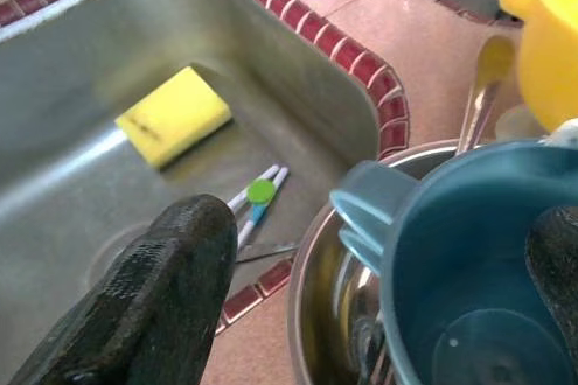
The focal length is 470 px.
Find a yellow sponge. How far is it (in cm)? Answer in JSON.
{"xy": [181, 111], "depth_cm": 45.1}
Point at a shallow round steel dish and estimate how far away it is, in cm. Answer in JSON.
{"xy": [332, 310], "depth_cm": 18.2}
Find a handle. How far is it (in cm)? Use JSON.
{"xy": [368, 198], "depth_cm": 13.9}
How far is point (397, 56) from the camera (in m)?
0.28
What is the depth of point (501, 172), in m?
0.12
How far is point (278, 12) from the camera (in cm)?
32.7
